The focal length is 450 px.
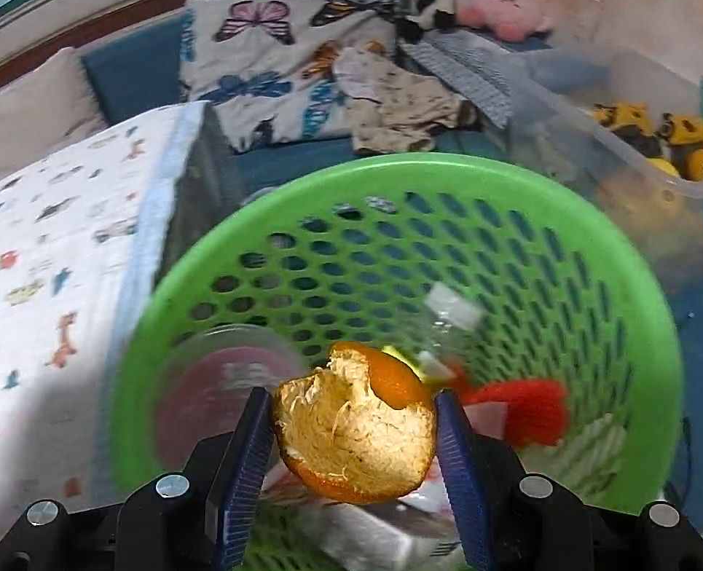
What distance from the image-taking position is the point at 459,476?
0.09m

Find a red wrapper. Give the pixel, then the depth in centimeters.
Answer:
(528, 403), 27.8 centimeters

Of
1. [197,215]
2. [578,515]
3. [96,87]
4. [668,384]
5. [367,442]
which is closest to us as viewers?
[578,515]

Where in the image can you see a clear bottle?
(447,304)

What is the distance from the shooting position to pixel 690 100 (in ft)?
1.78

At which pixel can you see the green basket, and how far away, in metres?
(603, 253), 0.192 metres

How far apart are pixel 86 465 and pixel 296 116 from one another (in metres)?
0.97

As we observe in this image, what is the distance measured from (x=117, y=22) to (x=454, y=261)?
1522 millimetres

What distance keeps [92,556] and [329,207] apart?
24.9 centimetres

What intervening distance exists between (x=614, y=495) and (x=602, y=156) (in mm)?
500

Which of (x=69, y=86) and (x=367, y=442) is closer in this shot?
(x=367, y=442)

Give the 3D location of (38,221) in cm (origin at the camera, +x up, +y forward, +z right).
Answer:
(7.1, 40.1, -34.2)

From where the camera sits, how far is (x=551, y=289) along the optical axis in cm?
24.8

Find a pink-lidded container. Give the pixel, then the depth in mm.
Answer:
(232, 391), 229 mm

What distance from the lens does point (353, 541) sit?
24.4 cm

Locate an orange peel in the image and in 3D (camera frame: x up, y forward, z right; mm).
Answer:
(356,436), at (-38, 109, 1)

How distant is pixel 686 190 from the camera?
14.54 inches

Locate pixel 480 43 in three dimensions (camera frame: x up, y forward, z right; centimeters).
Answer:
(55.5, 89.3, 29.5)

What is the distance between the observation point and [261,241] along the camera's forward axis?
11.14 inches

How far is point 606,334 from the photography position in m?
0.20

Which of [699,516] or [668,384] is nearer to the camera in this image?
[668,384]

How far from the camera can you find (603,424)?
0.606 ft
